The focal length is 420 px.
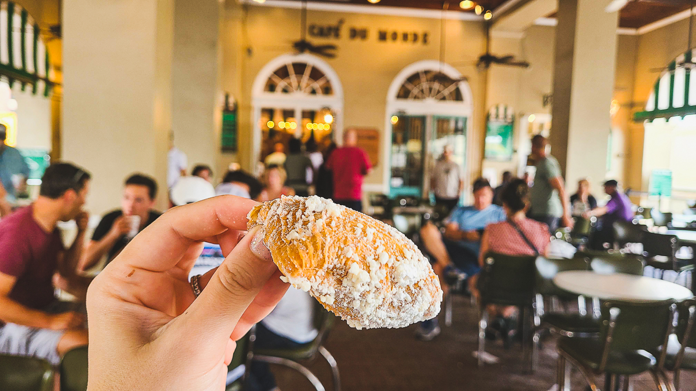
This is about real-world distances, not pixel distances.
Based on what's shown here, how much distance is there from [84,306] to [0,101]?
7.57 m

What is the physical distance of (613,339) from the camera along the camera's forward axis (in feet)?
7.70

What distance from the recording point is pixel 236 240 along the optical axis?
0.76m

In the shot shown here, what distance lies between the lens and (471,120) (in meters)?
10.7

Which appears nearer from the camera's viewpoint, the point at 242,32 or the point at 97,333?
the point at 97,333

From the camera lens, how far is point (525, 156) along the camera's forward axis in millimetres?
10875

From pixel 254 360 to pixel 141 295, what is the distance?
2.26 m

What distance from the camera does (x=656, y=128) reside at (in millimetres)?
9820

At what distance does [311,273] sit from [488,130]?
10.8m

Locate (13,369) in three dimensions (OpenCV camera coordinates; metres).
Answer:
(-1.17, 0.61, 1.47)

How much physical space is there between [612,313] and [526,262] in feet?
3.73

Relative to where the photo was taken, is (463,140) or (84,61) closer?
(84,61)

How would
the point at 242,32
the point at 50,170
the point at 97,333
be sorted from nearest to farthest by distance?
the point at 97,333
the point at 50,170
the point at 242,32

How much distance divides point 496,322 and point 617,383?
4.75ft

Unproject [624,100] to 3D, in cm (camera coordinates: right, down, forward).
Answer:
(735, -253, 1116)

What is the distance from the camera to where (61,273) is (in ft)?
8.04

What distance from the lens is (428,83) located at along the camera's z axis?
415 inches

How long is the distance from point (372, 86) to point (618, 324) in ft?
28.3

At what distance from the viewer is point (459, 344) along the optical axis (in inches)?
155

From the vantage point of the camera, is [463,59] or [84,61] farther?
[463,59]

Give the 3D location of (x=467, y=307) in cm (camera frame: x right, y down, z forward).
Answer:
(146, 137, 512)

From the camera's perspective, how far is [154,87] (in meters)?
4.03

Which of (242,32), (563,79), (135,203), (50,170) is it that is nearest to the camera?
(50,170)
